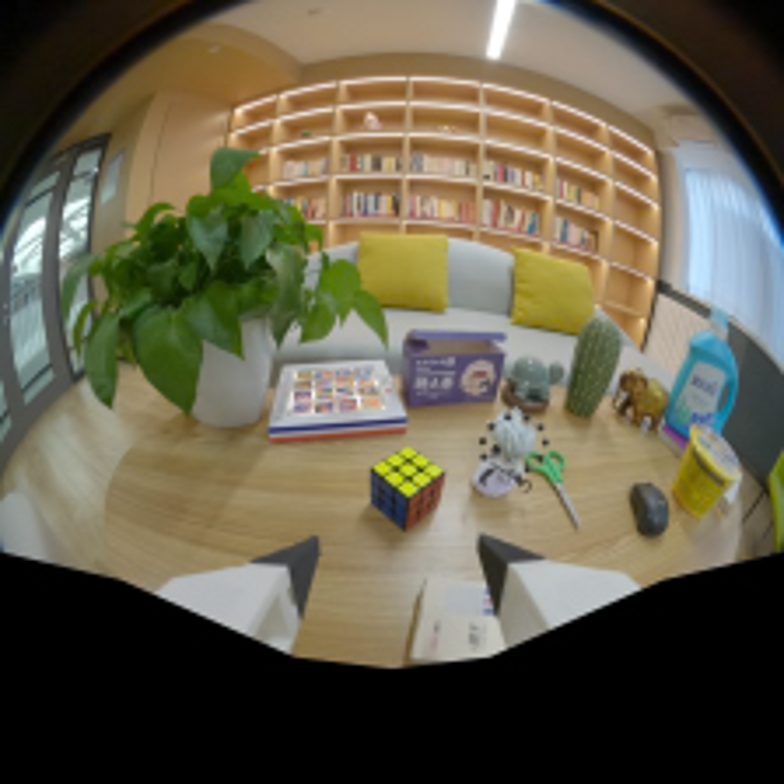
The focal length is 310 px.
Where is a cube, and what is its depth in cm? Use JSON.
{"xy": [407, 484], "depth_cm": 27.2}
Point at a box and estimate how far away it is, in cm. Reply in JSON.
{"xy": [439, 369], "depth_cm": 45.5}
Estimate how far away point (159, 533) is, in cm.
23.4
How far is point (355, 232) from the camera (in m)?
2.281
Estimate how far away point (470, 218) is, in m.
2.091
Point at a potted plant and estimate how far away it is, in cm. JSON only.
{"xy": [201, 299], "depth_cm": 24.6}
